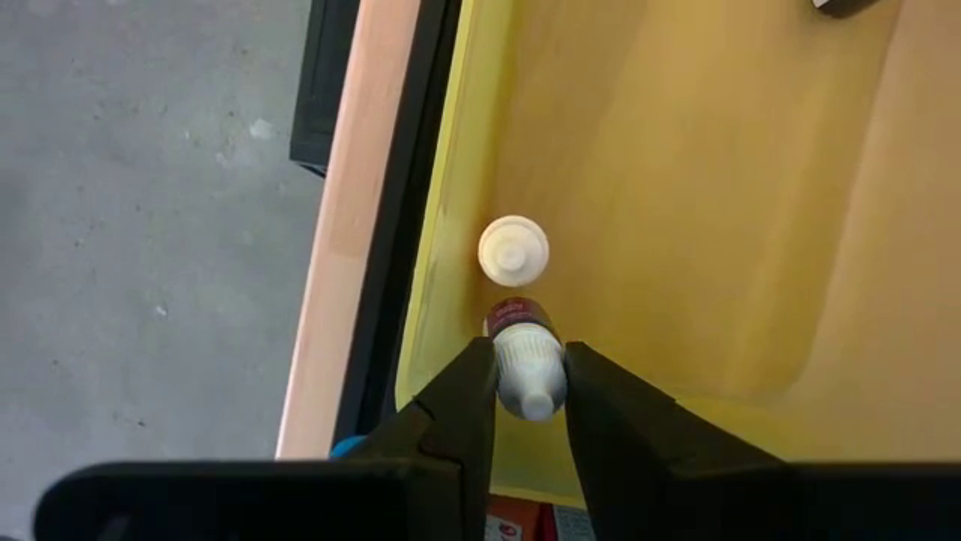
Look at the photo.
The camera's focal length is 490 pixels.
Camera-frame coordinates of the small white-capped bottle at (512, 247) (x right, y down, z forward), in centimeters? 0.7, -0.8, 12.6
